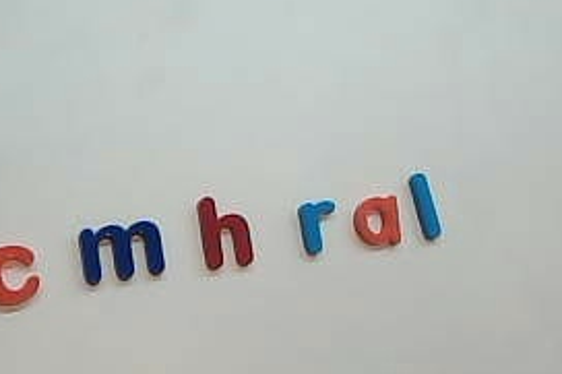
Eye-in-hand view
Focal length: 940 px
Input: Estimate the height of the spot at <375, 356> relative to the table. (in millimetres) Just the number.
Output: 0
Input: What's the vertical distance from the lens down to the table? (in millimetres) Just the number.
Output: 396
